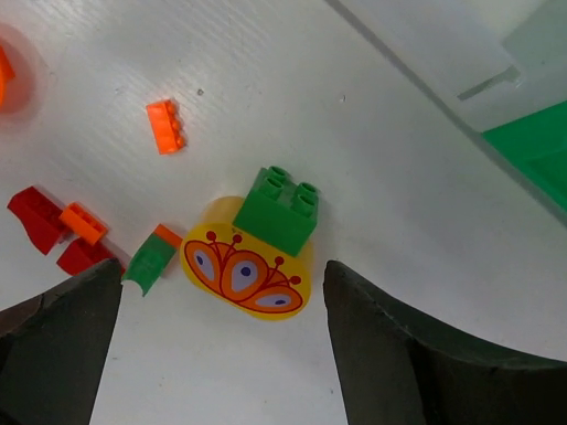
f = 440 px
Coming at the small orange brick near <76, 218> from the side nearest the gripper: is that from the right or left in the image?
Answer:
right
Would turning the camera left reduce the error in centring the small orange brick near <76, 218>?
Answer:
yes
